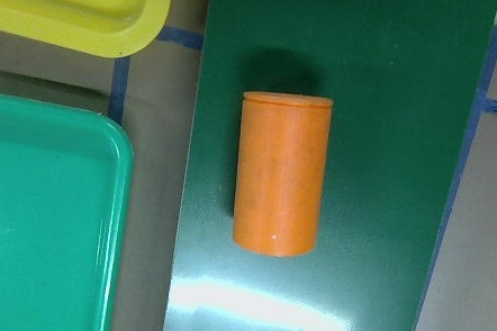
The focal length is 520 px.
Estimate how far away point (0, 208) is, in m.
0.363
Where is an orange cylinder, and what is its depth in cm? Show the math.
Position in the image: (283, 126)
Endpoints: (270, 255), (288, 94)
Apparent span = √((288 - 270)² + (255 - 94)²) = 162 px
Actual span ≈ 8.1 cm
Distance = focal length × actual span / apparent span = 520 × 8.1 / 162 = 26.0 cm
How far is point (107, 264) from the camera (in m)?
0.352
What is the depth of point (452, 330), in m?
0.389
